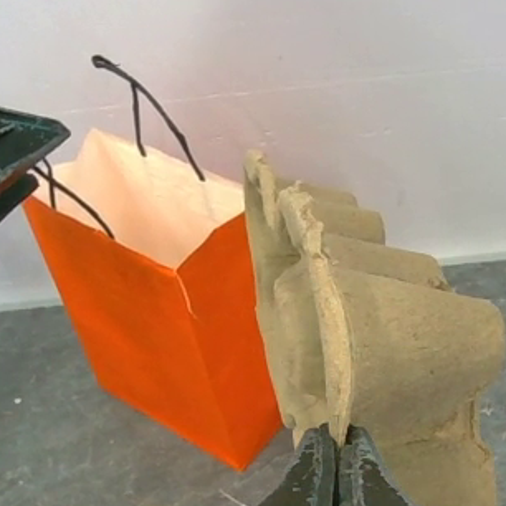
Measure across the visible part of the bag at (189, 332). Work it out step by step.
Physical size ~ 33.4 cm
Opposite edges: (104, 132), (246, 465)
Size in the image = sqrt((246 - 104)**2 + (465 - 132)**2) = 362 px
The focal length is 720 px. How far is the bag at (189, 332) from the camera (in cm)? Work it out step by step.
Distance = focal length * physical size / size in the image = 720 * 33.4 / 362 = 66.4 cm
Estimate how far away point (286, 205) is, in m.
0.175
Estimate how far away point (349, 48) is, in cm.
70.9
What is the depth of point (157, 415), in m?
0.752
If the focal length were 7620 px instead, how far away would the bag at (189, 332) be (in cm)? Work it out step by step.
Distance = focal length * physical size / size in the image = 7620 * 33.4 / 362 = 703.1 cm
